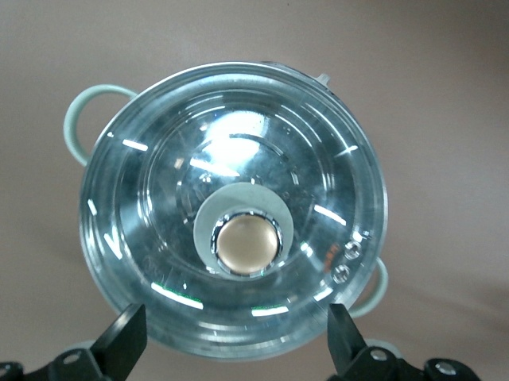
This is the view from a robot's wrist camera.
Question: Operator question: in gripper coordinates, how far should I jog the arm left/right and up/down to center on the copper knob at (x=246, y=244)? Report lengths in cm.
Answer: The gripper should go 0.4 centimetres right and 2.9 centimetres up.

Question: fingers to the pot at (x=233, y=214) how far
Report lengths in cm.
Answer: Roughly 5.7 centimetres.

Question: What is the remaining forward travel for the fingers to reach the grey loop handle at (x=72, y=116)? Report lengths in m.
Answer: 0.083 metres along the approach axis.

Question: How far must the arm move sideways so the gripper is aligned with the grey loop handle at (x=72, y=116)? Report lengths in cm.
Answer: Probably 13.3 centimetres left.

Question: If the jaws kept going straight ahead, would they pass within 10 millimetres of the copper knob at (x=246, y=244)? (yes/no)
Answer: no

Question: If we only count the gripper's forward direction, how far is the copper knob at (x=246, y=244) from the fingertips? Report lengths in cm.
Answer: Around 3.0 centimetres to go.

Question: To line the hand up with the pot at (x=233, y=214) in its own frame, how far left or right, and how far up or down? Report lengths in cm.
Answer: To line the gripper up with the pot at (x=233, y=214) in its own frame, it should move 0.4 centimetres left and 4.7 centimetres up.

